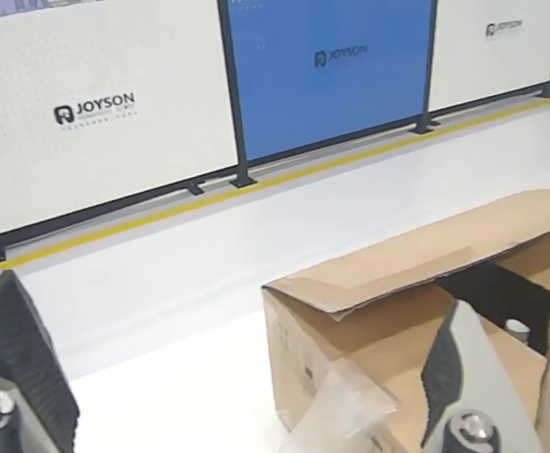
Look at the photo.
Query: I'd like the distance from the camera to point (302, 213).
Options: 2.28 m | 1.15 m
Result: 2.28 m
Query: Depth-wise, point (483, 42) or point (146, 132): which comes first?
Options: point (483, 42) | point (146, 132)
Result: point (146, 132)
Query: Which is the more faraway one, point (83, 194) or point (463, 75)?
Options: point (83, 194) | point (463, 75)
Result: point (463, 75)
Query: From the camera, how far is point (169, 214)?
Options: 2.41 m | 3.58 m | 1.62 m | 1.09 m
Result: 2.41 m
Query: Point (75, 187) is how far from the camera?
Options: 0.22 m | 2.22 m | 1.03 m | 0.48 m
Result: 2.22 m
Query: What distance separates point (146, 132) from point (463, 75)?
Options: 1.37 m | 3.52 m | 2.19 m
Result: 2.19 m
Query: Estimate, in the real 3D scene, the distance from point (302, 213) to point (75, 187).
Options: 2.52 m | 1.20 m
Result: 1.20 m
